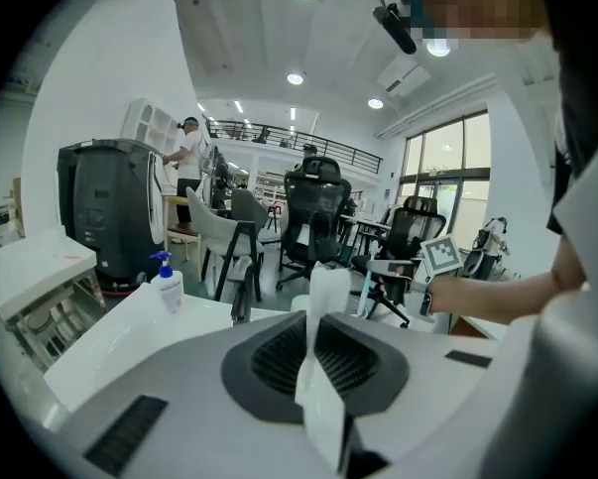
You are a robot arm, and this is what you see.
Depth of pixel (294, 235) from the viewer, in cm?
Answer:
roughly 119.7 centimeters
